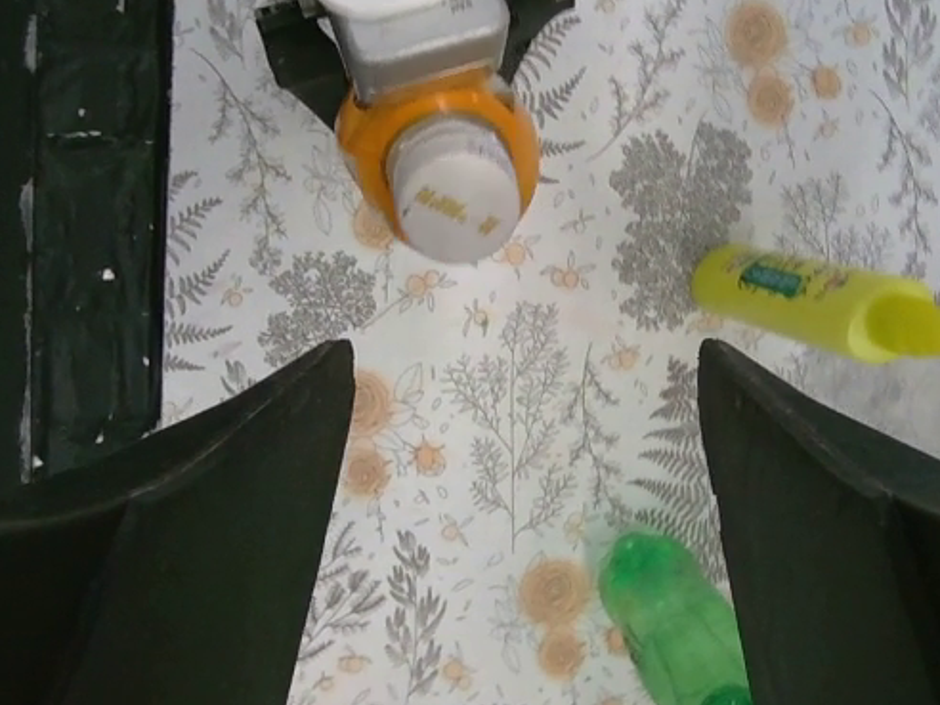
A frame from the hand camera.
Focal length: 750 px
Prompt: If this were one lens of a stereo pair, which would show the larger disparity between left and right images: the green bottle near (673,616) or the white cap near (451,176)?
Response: the white cap

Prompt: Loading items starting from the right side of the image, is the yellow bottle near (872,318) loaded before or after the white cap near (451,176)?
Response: before

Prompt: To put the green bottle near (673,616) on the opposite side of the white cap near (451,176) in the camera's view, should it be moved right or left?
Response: left

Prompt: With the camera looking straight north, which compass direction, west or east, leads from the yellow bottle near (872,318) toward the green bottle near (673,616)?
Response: west

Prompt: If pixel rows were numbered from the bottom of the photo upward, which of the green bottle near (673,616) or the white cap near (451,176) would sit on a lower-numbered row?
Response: the green bottle

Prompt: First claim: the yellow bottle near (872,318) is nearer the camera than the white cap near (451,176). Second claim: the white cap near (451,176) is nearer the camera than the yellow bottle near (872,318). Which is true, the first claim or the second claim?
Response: the second claim

